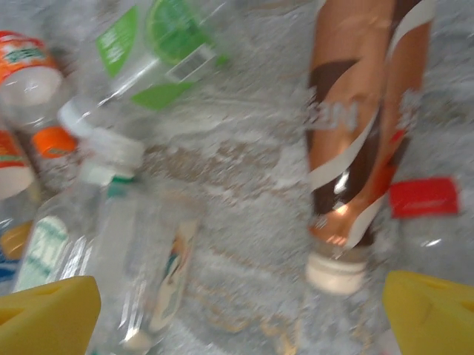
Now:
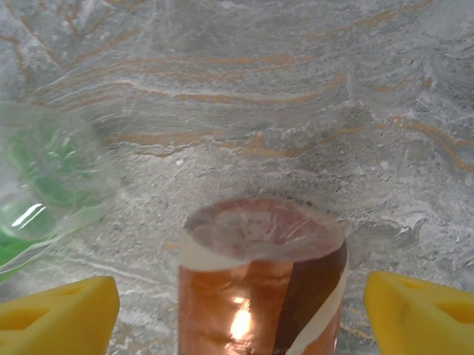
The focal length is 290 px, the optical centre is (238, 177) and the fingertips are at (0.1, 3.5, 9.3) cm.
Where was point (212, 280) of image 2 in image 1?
out of view
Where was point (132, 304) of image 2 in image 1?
[248, 126]
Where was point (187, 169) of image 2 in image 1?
[300, 20]
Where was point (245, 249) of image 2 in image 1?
out of view
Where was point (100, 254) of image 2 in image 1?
[226, 92]
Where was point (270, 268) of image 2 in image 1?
out of view
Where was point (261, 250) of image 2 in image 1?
out of view
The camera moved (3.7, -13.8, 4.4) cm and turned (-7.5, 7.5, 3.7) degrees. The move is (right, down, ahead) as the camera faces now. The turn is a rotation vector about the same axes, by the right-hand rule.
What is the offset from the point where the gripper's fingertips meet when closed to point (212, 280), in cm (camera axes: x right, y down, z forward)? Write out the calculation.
In image 1: out of view, so can't triangulate
Depth by eye ≈ 8.4 cm
Right of the camera = (x - centre x) * depth / focal length = (212 - 238) * 8.4 / 290 = -0.8 cm
Down from the camera = (y - centre y) * depth / focal length = (280 - 177) * 8.4 / 290 = 3.0 cm
Offset = (right, down, depth) - fingertips = (-0.8, 3.0, 8.4) - (0.1, 3.5, 9.3) = (-0.9, -0.5, -0.9) cm
If I closed now, would that point be between the fingertips? yes
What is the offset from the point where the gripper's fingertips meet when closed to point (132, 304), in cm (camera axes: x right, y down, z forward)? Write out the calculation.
In image 1: (248, 126)
Lens distortion: small
With the camera's turn undone = (248, 126) rotated by (7.5, -7.5, -3.7) degrees = (205, 86)
Shift in y = 86 - 304 = -218 px
Pixels from centre = 86 - 177 = -91 px
Depth = (focal length * move down - pixels from centre * move ahead) / shift = (290 * (-13.8) - (-91) * 4.4) / (-218) = (-4002 - (-400.4)) / (-218) = -3601.6 / (-218) = 16.5 cm
Right of the camera = (x - centre x) * depth / focal length = (132 - 238) * 16.5 / 290 = -6.0 cm
Down from the camera = (y - centre y) * depth / focal length = (304 - 177) * 16.5 / 290 = 7.2 cm
Offset = (right, down, depth) - fingertips = (-6.0, 7.2, 16.5) - (0.1, 3.5, 9.3) = (-6.1, 3.7, 7.2) cm
If I closed now, would that point be between the fingertips? no
